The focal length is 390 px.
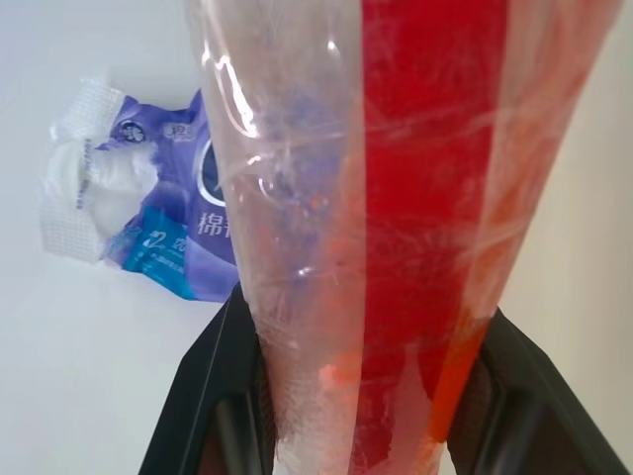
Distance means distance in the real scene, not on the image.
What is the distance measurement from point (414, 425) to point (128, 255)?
1.606ft

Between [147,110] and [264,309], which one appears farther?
[147,110]

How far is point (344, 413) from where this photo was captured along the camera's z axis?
0.066 m

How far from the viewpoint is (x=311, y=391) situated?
0.213ft

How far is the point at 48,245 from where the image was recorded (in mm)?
442

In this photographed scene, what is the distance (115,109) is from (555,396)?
555mm

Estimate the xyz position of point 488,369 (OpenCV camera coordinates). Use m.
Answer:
(0.028, 0.021, 0.063)

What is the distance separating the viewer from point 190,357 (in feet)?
0.211

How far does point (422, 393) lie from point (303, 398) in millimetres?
20

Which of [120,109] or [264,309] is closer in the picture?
[264,309]

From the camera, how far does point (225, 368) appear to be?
2.42 inches

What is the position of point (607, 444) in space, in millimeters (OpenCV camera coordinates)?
(44, 31, 59)

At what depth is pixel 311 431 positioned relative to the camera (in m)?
0.069

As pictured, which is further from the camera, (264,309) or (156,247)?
(156,247)

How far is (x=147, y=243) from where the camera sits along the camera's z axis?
482mm

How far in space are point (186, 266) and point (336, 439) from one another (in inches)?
16.01

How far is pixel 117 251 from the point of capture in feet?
1.560

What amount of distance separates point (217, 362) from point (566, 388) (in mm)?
57

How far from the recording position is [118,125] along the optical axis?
1.605ft

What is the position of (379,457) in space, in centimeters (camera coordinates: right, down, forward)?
(1.1, 3.9, 7.0)

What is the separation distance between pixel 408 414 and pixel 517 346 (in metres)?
0.022
